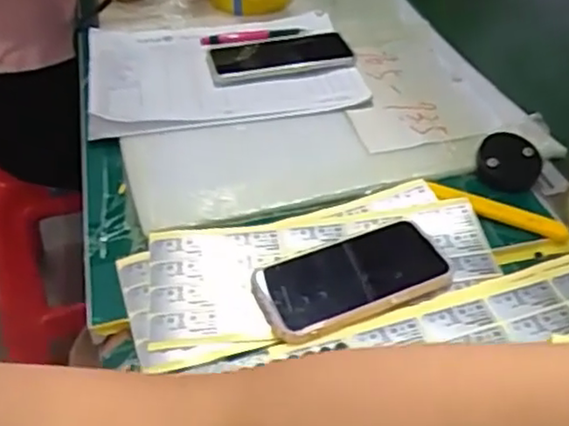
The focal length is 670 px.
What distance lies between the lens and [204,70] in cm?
75.5

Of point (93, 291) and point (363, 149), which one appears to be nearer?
point (93, 291)

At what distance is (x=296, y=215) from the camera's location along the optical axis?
1.935 feet

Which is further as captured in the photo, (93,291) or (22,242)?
(22,242)

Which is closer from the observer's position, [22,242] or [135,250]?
[135,250]

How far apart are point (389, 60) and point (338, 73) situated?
0.077m

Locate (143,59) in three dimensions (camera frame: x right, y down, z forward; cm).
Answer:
(-16.3, -17.8, 78.4)

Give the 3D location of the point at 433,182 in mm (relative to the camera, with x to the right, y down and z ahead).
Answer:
(135, -27, 605)

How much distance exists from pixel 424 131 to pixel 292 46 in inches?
8.39

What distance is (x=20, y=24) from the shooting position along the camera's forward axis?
95.1 cm

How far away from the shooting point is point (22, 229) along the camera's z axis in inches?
46.07

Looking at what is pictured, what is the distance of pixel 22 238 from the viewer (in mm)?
1176

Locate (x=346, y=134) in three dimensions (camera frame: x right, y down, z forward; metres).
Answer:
(0.062, -0.078, 0.670)

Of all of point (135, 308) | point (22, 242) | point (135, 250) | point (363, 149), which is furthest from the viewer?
point (22, 242)

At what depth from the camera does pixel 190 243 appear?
0.562 meters

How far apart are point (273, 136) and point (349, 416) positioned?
0.459 m

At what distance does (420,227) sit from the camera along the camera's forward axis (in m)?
0.562

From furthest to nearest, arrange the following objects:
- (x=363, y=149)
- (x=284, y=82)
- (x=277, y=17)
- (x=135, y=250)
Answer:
1. (x=277, y=17)
2. (x=284, y=82)
3. (x=363, y=149)
4. (x=135, y=250)

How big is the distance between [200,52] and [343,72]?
0.565 feet

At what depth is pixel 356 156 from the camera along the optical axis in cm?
64.3

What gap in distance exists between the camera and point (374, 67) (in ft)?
2.547

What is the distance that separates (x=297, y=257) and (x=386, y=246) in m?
0.074

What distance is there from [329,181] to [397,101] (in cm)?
15.3
